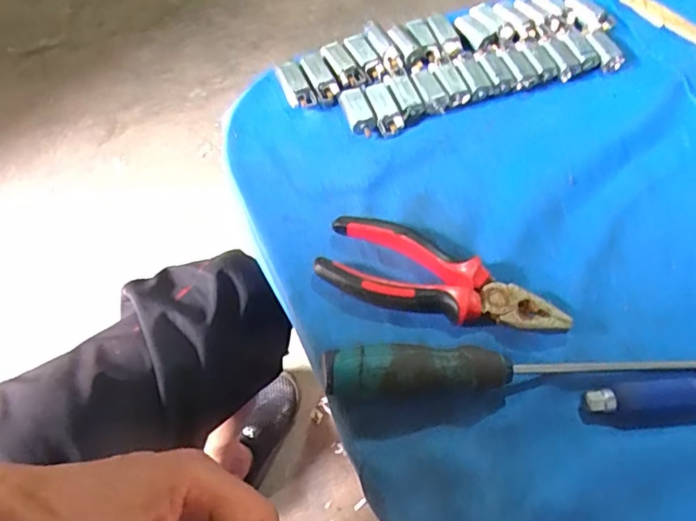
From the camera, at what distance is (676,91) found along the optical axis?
0.445 m

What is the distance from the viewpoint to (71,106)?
1254 mm

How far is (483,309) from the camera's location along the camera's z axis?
1.097ft

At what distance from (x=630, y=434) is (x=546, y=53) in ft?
1.003

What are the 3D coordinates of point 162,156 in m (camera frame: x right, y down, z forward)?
(-0.409, -0.229, 1.205)

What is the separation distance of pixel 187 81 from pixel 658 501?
1.286 meters

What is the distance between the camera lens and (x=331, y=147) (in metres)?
0.406

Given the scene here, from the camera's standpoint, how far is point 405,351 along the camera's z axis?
0.997 ft

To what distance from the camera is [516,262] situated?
365 millimetres

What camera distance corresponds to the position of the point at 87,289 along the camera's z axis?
4.305 ft

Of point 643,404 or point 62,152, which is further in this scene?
point 62,152

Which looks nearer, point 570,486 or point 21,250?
point 570,486

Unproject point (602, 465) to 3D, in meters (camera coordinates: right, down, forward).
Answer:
(0.140, 0.113, 0.300)

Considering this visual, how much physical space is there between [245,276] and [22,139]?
999 millimetres

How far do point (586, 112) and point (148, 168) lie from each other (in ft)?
3.323

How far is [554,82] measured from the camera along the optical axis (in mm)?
444

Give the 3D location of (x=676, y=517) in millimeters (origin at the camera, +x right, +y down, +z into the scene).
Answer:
(176, 137, 291)

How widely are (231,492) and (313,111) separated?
0.918ft

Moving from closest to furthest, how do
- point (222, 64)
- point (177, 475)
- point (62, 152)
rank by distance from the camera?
1. point (177, 475)
2. point (62, 152)
3. point (222, 64)

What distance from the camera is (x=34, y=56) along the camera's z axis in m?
1.426

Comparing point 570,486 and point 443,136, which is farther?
point 443,136

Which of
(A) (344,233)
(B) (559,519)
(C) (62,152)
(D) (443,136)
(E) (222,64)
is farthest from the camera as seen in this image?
(E) (222,64)

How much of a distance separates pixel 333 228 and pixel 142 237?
3.411 ft
